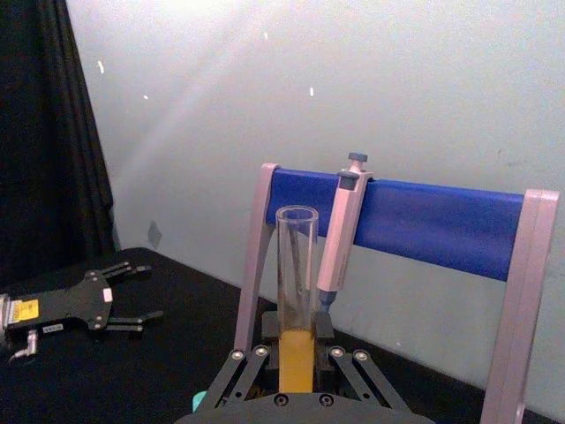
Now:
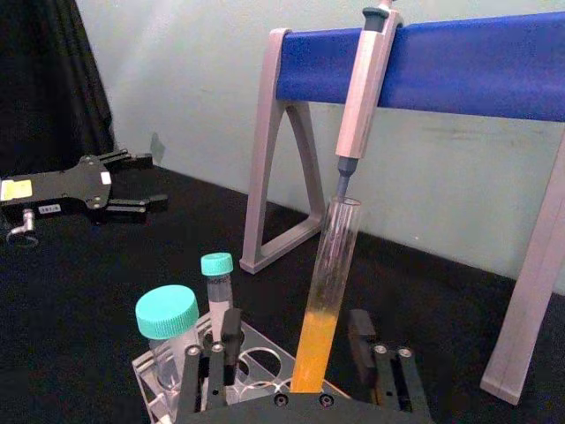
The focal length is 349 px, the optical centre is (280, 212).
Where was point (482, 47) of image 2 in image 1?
[435, 209]
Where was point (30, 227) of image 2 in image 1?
[33, 350]
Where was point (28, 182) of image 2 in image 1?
[36, 302]
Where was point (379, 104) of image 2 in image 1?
[355, 243]
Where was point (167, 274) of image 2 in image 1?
[162, 379]
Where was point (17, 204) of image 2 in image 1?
[23, 326]
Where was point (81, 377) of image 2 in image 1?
out of view
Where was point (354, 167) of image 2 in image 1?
[334, 297]
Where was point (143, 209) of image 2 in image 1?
[140, 328]
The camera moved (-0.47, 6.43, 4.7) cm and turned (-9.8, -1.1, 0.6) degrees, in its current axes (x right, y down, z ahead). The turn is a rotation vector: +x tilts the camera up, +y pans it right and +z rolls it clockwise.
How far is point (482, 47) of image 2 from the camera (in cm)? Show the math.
Match in image 1: (435, 209)
Lens distortion: small
Without the rotation = (435, 209) rotated by (9.8, 1.1, -0.6) degrees = (445, 147)
Shift in y = 147 - 47 = 100 px
Pixels from centre = 147 - 212 = -65 px
Depth = (focal length · move down - pixels from centre · move ahead) / shift = (349 · 6.43 - (-65) · 4.7) / 100 = (2244.07 - (-305.5)) / 100 = 2549.57 / 100 = 25.5 cm
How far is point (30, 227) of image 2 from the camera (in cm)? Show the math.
Match in image 1: (33, 350)
Lens distortion: small
Without the rotation = (33, 350) rotated by (9.8, 1.1, -0.6) degrees = (56, 286)
Shift in y = 286 - 227 = 59 px
Pixels from centre = 286 - 212 = 74 px
Depth = (focal length · move down - pixels from centre · move ahead) / shift = (349 · 6.43 - 74 · 4.7) / 59 = (2244.07 - 347.8) / 59 = 1896.27 / 59 = 32.1 cm
